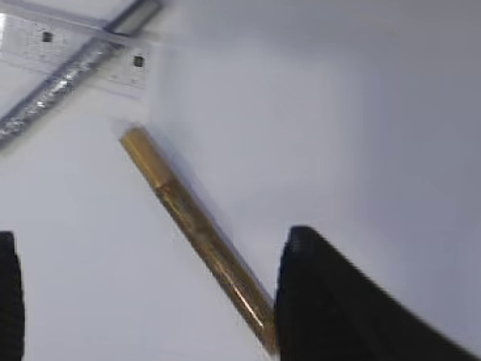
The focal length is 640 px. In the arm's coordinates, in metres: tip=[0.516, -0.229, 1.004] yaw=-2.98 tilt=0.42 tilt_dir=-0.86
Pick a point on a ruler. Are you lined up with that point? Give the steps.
Ruler: pixel (22, 34)
Going straight down, the gripper lands at: (230, 131)
Gap right in the image ≈ -0.108 m
Gap up in the image ≈ 0.050 m
Image right, in the arm's axes = (cos(yaw), sin(yaw)) = (cos(-2.98), sin(-2.98)) = (-0.987, -0.161)
Image up, in the arm's axes = (-sin(yaw), cos(yaw)) = (0.161, -0.987)
Move = gap right * image right + gap up * image up = -0.108 * (-0.987, -0.161) + 0.050 * (0.161, -0.987) = (0.115, -0.032) m
New position = tip + move = (0.516, -0.229) + (0.115, -0.032) = (0.631, -0.261) m
Length of the move = sqrt(0.115^2 + (-0.032)^2) = 0.119 m
Lined up (within 0.02 m)? 0.119 >= 0.02, so no
